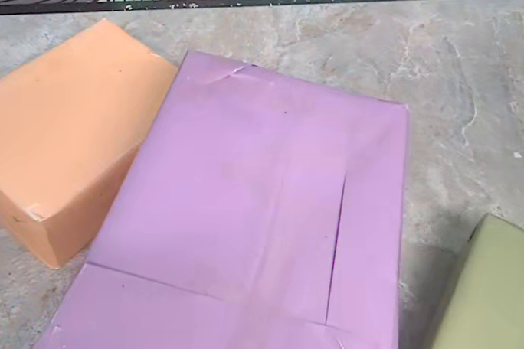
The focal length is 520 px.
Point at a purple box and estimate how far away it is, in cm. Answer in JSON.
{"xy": [242, 238], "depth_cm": 28.0}
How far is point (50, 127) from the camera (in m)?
0.387
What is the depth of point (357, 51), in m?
0.605
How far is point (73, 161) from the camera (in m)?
0.372
